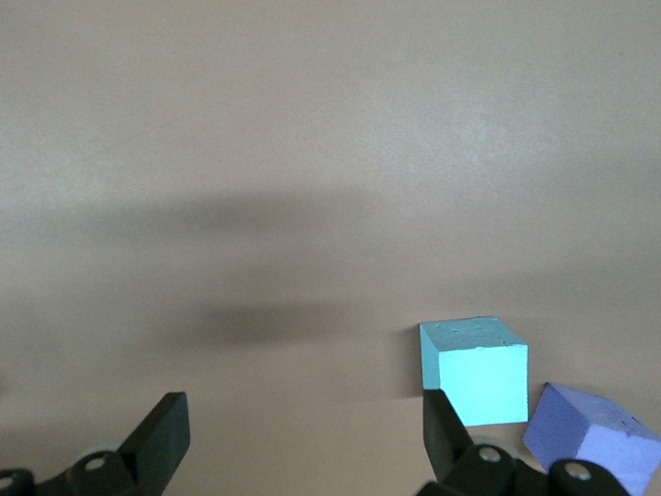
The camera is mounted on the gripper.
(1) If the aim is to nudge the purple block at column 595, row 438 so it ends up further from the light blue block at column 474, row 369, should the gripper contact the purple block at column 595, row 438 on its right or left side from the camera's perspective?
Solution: left
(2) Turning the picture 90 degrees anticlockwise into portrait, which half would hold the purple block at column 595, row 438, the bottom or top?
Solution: top
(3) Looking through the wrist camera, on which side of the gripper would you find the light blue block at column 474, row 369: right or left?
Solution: right
